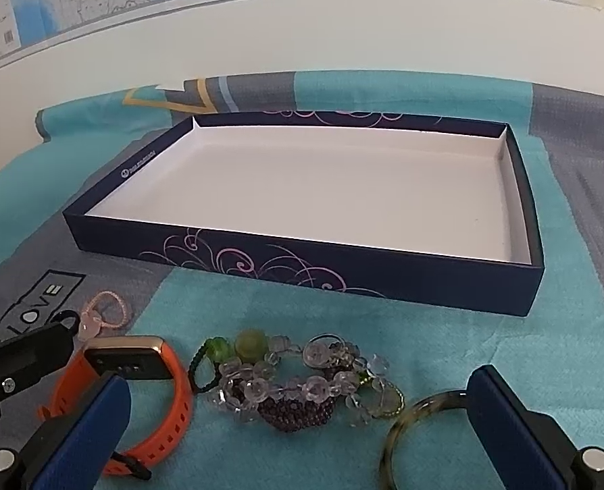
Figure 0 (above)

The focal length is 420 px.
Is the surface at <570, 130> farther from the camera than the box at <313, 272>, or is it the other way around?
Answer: The surface at <570, 130>.
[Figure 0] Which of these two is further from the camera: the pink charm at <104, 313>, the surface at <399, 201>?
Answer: The surface at <399, 201>.
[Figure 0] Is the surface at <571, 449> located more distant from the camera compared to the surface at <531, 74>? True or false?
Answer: False.
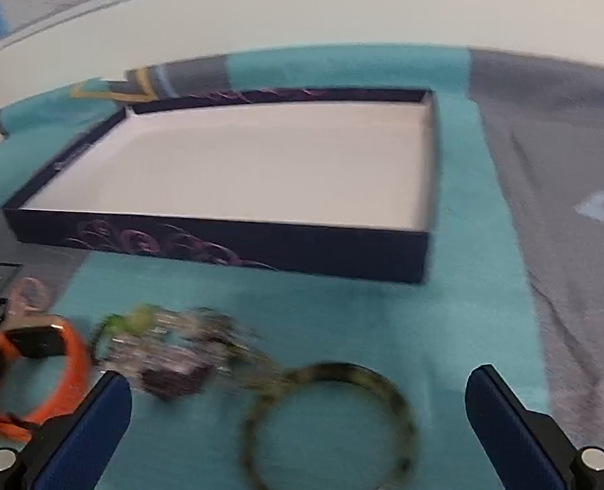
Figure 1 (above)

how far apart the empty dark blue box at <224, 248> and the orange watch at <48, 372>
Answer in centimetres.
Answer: 11 centimeters.
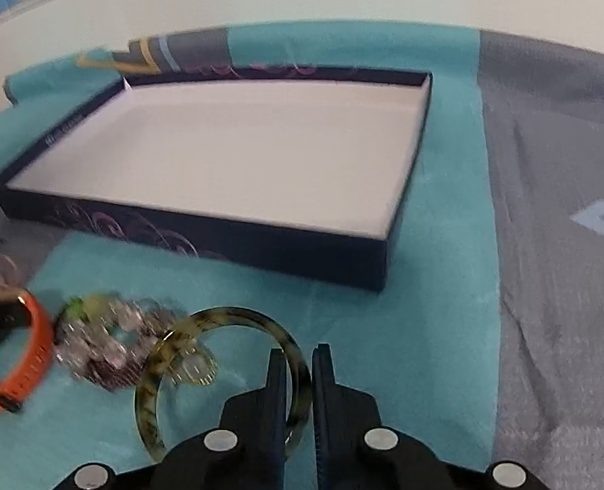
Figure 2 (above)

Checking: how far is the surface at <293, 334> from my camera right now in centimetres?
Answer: 17 centimeters.
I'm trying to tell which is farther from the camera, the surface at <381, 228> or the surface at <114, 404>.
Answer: The surface at <381, 228>.
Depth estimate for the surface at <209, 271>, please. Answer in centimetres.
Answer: 20 centimeters.
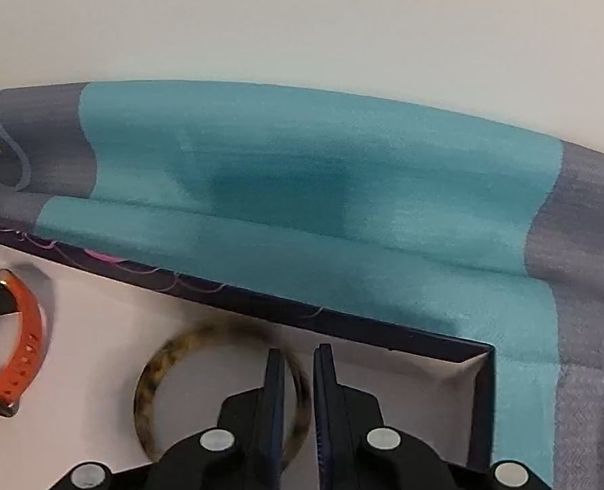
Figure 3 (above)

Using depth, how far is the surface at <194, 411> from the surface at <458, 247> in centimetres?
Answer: 15 centimeters.
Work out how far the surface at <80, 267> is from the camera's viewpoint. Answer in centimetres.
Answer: 15 centimeters.
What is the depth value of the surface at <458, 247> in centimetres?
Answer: 20 centimeters.
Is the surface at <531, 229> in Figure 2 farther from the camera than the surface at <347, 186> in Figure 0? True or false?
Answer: False.
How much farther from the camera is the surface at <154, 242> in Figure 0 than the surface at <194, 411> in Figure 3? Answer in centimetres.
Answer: 10 centimeters.
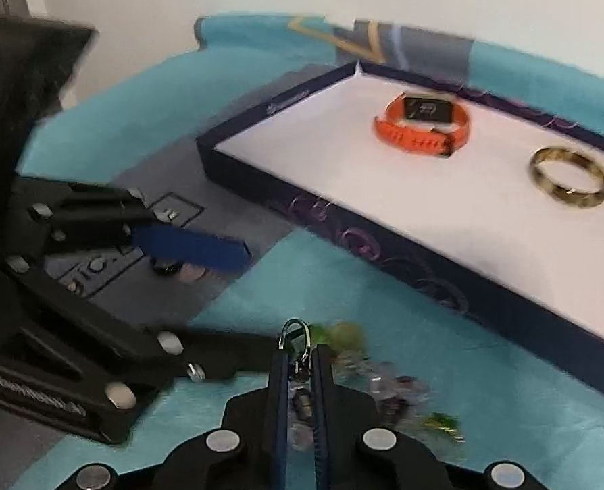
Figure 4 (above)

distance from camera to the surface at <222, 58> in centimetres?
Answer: 52 centimeters.
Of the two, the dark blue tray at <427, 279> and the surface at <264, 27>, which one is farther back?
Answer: The surface at <264, 27>.
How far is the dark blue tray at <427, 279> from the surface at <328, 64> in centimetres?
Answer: 37 centimeters.
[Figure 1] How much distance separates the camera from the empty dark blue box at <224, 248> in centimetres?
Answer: 21 centimeters.
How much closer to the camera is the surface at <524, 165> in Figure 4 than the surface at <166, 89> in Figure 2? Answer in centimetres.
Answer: 10 centimeters.
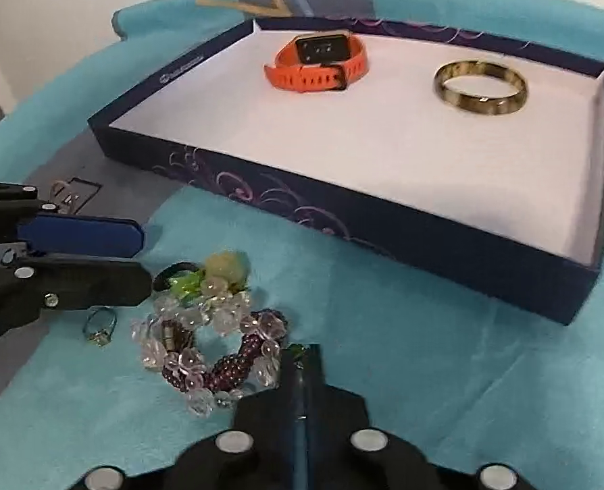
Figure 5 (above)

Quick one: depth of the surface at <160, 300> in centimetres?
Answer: 16 centimeters.
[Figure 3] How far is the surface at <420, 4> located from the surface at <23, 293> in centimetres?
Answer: 20 centimeters.
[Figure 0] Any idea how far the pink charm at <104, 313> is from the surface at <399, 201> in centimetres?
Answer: 20 centimeters.
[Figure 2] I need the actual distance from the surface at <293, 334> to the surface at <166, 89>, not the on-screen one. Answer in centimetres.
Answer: 30 centimeters.
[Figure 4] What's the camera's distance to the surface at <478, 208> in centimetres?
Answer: 23 centimeters.
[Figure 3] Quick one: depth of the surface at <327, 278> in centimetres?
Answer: 16 centimeters.
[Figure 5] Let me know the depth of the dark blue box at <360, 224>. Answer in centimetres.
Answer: 16 centimeters.
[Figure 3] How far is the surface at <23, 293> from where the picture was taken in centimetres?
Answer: 14 centimeters.
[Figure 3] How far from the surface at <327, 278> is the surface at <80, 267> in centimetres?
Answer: 10 centimeters.
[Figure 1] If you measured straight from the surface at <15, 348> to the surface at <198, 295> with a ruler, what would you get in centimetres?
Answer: 11 centimeters.
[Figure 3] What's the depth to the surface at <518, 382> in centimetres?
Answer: 14 centimeters.
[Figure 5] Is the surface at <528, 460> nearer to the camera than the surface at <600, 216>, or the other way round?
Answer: The surface at <528, 460>.
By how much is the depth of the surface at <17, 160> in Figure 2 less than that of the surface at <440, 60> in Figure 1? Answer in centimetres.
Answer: 9 centimeters.
